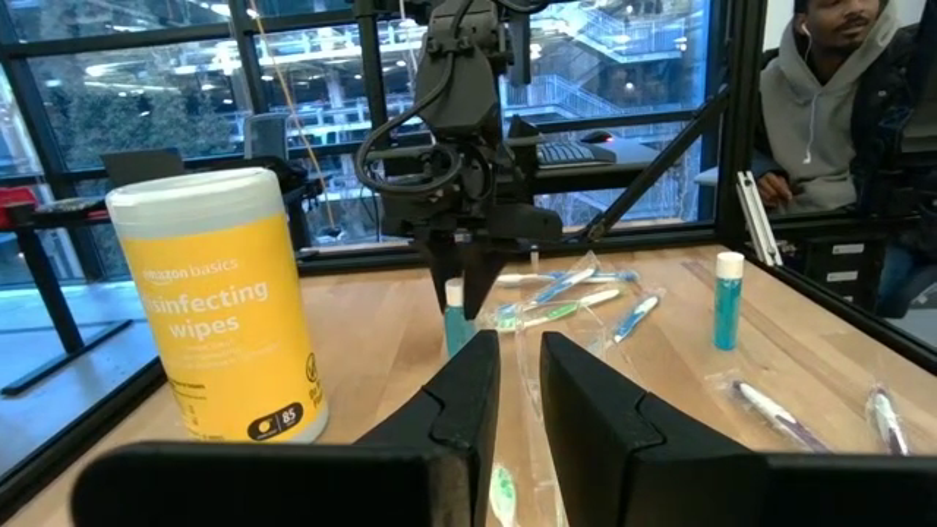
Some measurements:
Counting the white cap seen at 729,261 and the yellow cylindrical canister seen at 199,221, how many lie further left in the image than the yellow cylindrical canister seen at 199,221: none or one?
none
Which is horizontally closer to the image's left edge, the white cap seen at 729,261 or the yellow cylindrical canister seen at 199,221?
the yellow cylindrical canister
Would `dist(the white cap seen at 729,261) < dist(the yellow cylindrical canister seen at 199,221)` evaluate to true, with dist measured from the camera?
no
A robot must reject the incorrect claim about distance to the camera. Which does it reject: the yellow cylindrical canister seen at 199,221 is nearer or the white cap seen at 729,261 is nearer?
the white cap is nearer
